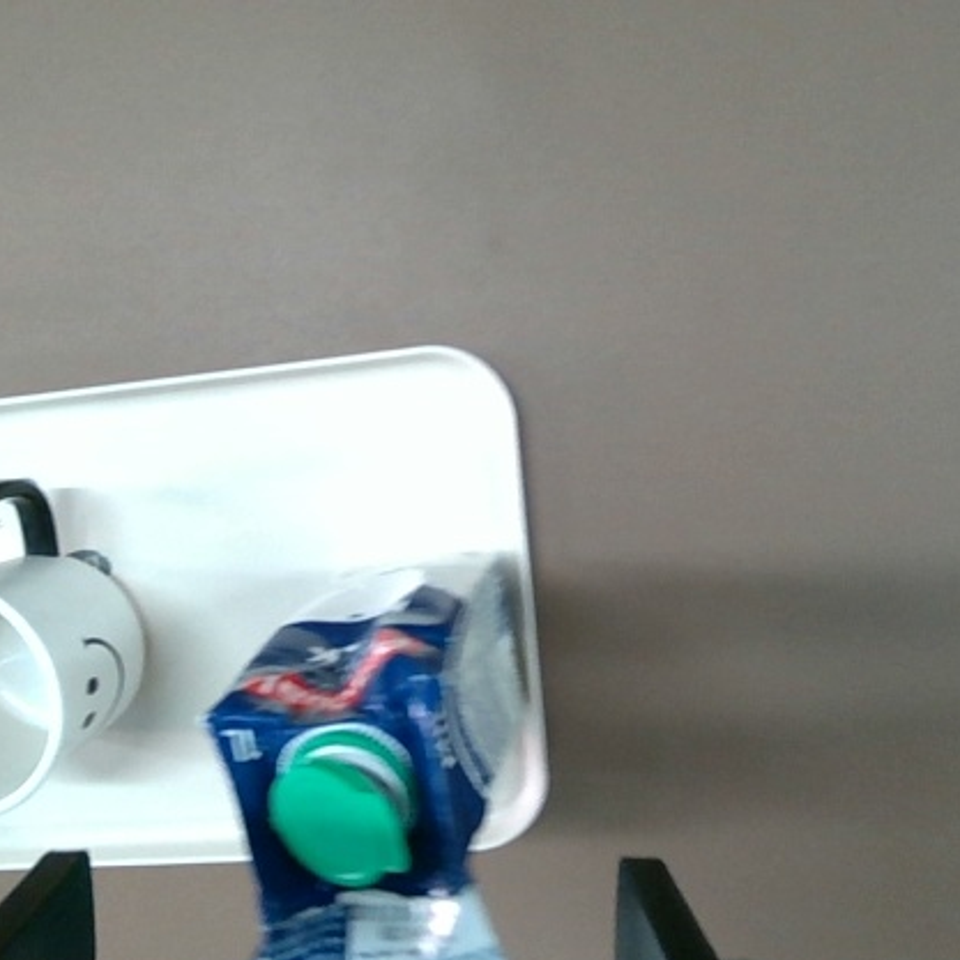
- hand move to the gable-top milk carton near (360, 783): 0.2 centimetres to the left / 0.7 centimetres up / 3.0 centimetres forward
